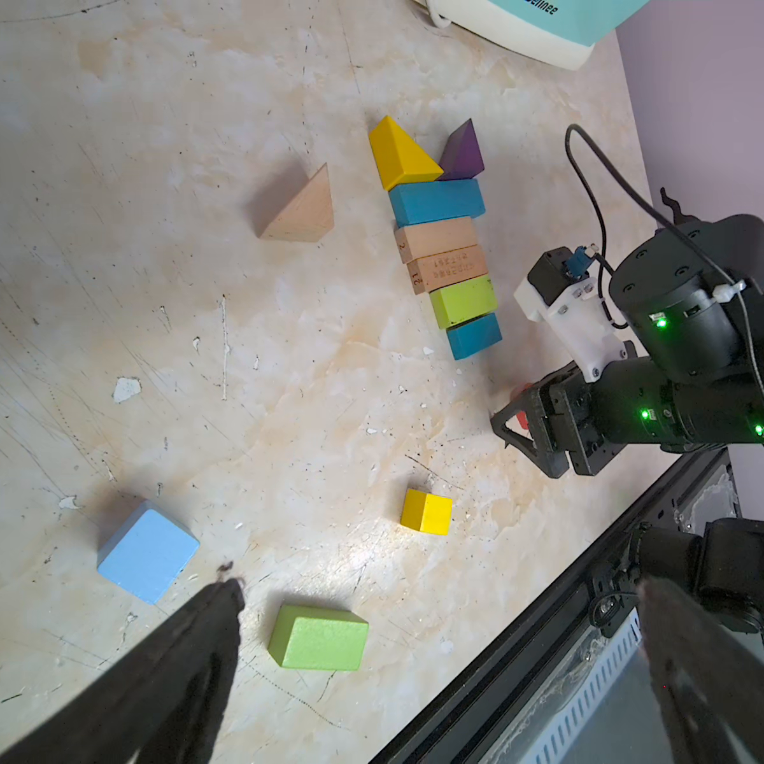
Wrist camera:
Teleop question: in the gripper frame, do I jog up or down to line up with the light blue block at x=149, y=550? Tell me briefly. Go down.
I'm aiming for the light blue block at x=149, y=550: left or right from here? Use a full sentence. With the gripper as reference, the light blue block at x=149, y=550 sits to the left.
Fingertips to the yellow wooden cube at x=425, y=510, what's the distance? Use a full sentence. Measured at the fingertips, my distance to the yellow wooden cube at x=425, y=510 is 20.8cm.
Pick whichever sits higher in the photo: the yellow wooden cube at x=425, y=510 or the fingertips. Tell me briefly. In the photo, the yellow wooden cube at x=425, y=510 appears higher than the fingertips.
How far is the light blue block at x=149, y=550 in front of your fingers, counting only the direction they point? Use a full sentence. The remaining forward travel before the fingers are even with the light blue block at x=149, y=550 is 7.7cm.
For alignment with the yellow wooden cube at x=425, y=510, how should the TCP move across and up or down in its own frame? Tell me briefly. It's 0.4cm to the left and 13.1cm down.
